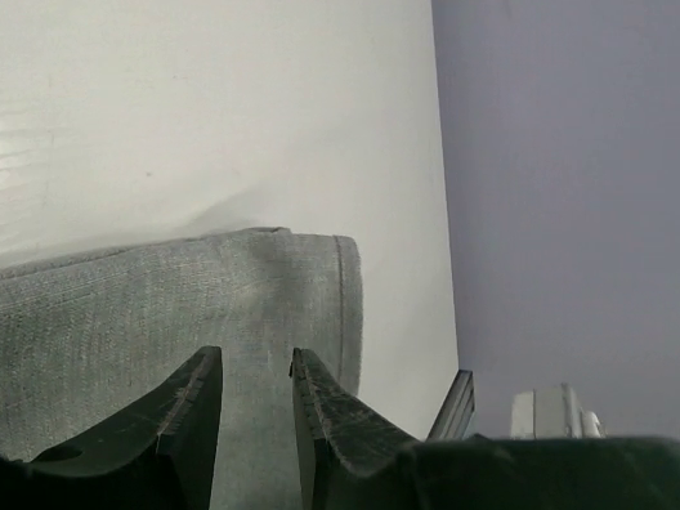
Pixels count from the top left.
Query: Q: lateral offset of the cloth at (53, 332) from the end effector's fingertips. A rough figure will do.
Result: Left 67 millimetres.
